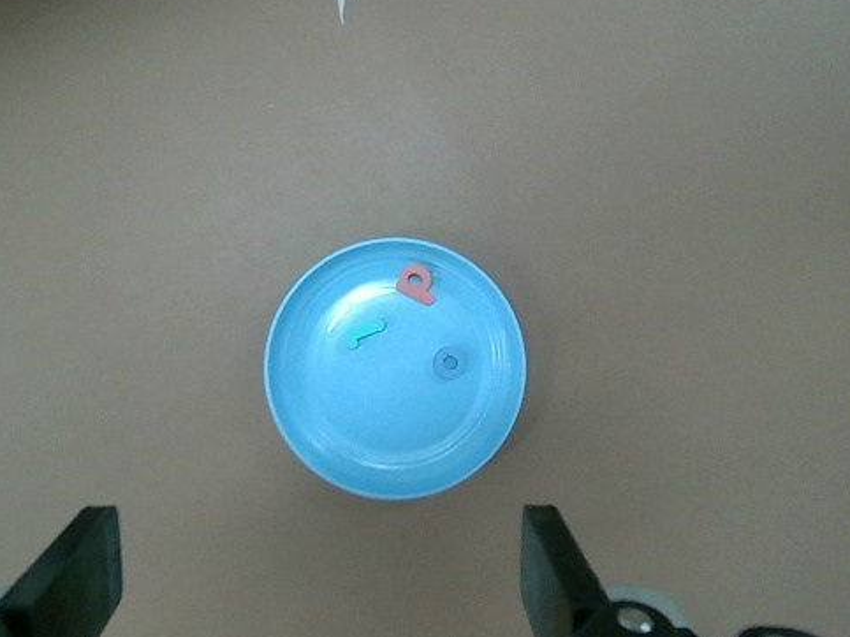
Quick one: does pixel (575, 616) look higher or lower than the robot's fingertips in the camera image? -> In the camera image, pixel (575, 616) appears lower than the robot's fingertips.
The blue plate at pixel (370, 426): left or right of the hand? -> To bring the tool in line with the blue plate at pixel (370, 426), nudge it right.
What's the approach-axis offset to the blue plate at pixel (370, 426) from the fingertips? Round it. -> The forward offset of the blue plate at pixel (370, 426) from the gripper's fingertips along the gripper's pointing direction is 35 cm.
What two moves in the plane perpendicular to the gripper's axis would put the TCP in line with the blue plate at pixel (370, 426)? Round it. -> The alignment correction needed for the blue plate at pixel (370, 426) in the tool frame is 1 cm right and 10 cm down.
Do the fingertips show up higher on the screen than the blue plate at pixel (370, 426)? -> No.
